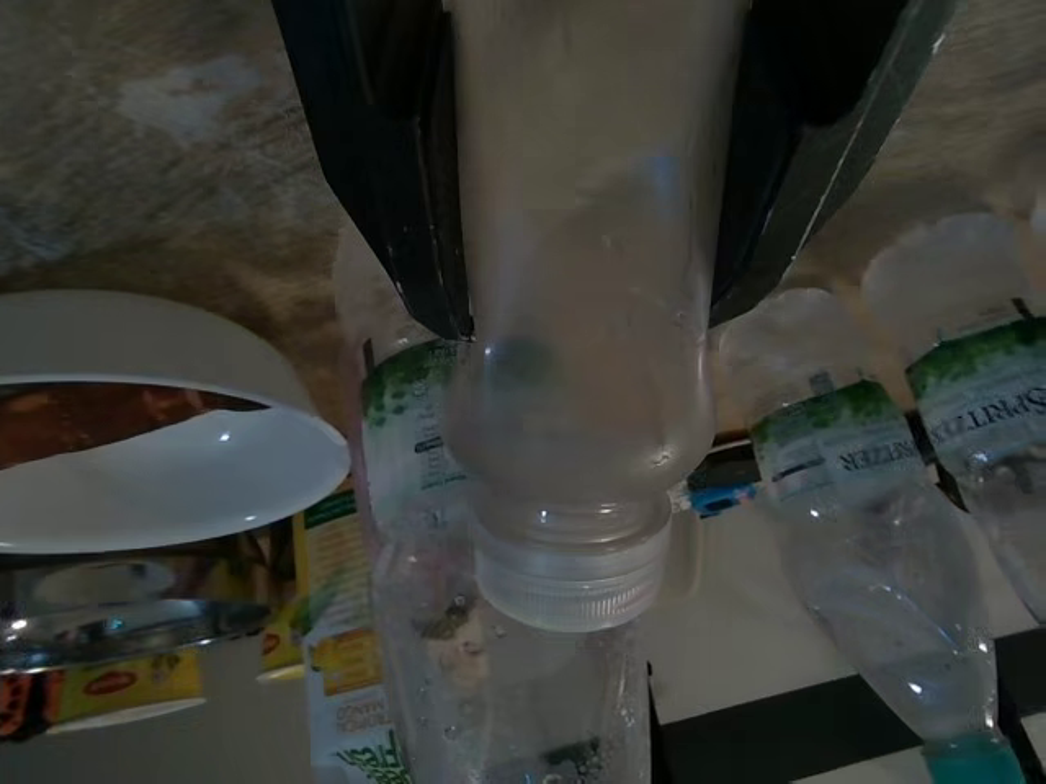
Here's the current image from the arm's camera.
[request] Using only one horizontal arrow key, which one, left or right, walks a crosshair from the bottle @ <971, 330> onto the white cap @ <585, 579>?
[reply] left
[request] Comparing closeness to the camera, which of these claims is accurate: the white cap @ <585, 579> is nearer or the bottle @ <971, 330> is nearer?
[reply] the white cap is nearer
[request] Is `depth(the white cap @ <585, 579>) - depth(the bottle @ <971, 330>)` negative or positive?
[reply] negative
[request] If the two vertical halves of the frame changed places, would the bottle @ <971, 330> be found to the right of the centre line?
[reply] no
